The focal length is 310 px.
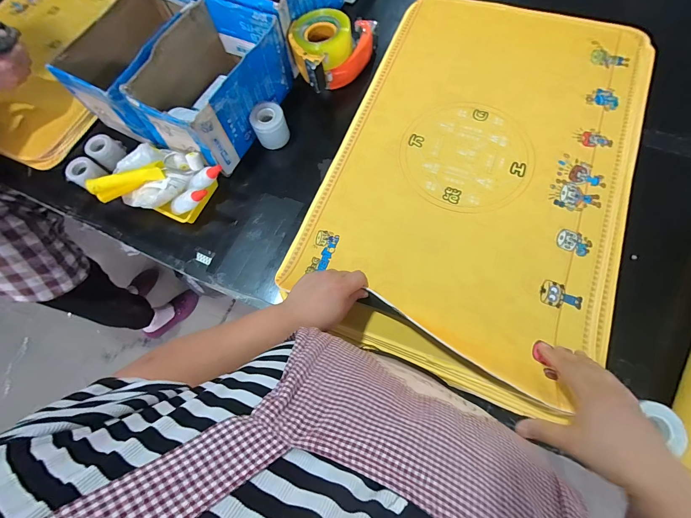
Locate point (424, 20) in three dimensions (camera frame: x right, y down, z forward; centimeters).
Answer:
(17.8, -53.7, 70.6)

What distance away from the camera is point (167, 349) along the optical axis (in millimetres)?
372

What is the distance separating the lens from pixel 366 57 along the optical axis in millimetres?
703

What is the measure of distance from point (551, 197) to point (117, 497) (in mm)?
664

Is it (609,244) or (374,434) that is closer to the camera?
(374,434)

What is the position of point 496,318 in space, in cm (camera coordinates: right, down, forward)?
(23.7, 9.3, 49.2)

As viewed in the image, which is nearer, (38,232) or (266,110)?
(266,110)

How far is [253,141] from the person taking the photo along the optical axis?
670 millimetres

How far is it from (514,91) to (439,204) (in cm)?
31.2

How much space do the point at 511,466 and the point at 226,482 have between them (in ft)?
0.66

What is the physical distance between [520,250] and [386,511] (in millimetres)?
474

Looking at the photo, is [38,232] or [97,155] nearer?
[97,155]

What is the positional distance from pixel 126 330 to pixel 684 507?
2.05 meters

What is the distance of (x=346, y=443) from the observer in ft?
0.66

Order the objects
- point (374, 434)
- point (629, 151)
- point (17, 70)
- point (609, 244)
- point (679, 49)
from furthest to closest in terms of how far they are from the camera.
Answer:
point (679, 49)
point (17, 70)
point (629, 151)
point (609, 244)
point (374, 434)

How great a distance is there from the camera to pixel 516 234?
1.770 ft

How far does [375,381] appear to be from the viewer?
0.26m

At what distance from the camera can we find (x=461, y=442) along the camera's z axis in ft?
0.76

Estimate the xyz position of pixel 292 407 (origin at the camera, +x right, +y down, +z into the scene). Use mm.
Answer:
(-36, 102, 214)

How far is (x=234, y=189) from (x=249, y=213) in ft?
0.22

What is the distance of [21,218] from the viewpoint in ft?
2.43

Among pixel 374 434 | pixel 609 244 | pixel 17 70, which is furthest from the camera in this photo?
pixel 17 70

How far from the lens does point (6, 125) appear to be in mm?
722
